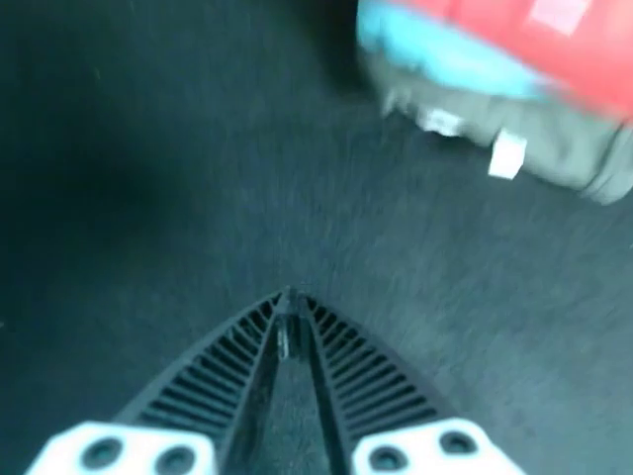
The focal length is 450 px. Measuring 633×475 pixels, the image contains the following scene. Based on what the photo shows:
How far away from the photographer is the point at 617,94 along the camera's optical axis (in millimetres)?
170

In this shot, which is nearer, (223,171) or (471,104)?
(471,104)

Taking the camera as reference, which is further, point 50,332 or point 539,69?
point 50,332

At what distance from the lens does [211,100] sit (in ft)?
0.820

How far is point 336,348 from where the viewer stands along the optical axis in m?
0.104

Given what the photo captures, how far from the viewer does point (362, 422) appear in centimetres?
8.3

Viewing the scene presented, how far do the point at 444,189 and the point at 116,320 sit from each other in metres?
0.192

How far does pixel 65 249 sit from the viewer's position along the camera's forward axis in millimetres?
246

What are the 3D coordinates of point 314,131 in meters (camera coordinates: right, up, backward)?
(0.002, 0.055, -0.250)

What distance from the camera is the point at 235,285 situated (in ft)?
0.804

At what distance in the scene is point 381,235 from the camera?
24.6 cm

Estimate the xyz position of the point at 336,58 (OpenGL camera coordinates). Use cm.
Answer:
(1.4, 9.6, -25.1)

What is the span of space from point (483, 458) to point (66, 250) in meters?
0.237

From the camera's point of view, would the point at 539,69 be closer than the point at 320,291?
Yes

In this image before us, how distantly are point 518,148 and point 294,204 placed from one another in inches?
4.54

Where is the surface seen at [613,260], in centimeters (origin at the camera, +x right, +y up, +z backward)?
(16.4, -1.6, -24.4)

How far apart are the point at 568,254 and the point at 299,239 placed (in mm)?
146

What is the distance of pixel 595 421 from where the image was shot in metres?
0.238

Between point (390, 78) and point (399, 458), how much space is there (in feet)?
0.520

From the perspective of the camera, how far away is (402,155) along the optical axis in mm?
249

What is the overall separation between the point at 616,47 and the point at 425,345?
15.9 centimetres
